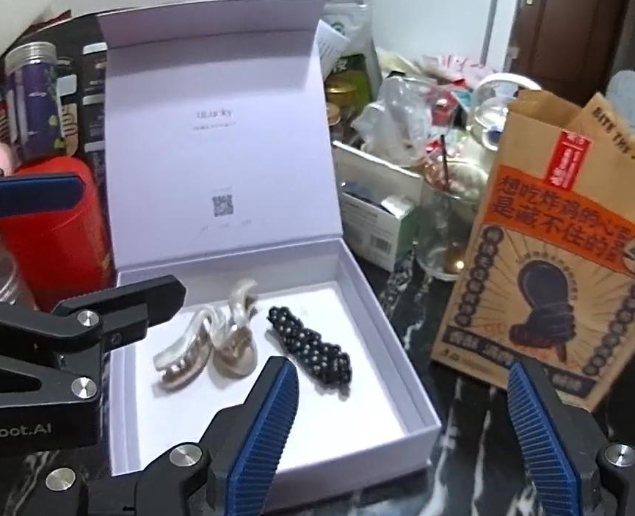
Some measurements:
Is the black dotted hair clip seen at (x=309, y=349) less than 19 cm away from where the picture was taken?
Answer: No.
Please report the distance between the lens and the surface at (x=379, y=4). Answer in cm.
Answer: It's about 90.1 cm away.
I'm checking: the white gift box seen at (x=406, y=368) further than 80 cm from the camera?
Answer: No.
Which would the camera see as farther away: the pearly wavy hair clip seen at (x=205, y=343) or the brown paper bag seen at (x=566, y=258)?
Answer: The pearly wavy hair clip is the farther one.
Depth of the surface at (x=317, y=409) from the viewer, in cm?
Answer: The camera is 35.1 cm from the surface at (x=317, y=409).
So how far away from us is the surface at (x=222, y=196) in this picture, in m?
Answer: 0.415 m.
